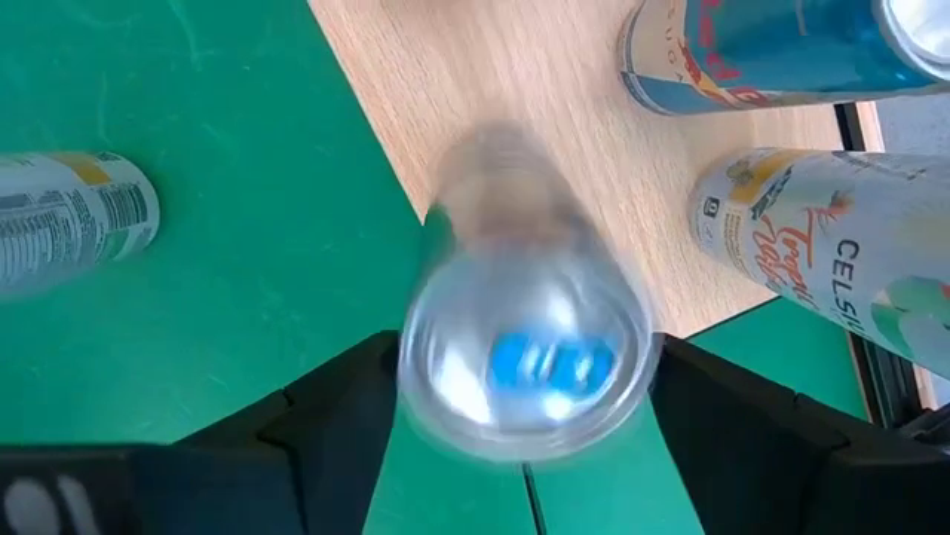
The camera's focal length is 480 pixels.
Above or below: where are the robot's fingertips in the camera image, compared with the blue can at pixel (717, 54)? below
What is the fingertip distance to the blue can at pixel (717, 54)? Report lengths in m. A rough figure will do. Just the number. 0.11
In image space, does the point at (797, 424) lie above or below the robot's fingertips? below
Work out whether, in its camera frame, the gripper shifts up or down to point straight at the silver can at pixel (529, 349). up
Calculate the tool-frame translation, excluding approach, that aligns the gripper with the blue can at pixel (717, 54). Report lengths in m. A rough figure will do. right: 0.06 and up: 0.07
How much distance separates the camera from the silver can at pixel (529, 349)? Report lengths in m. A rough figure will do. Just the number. 0.08
